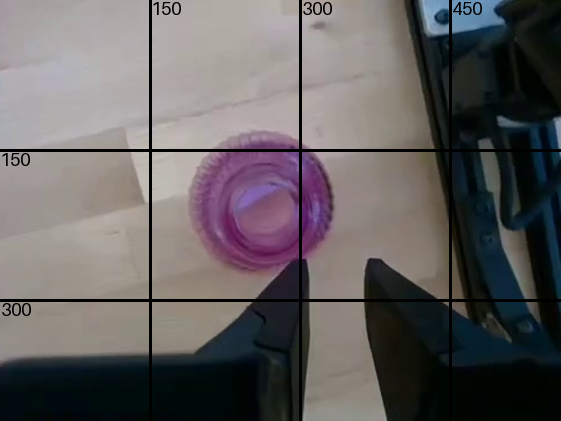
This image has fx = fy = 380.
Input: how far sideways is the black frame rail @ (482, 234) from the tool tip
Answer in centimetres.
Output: Right 10.2 centimetres.
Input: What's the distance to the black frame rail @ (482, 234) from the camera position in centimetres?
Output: About 23.9 centimetres.
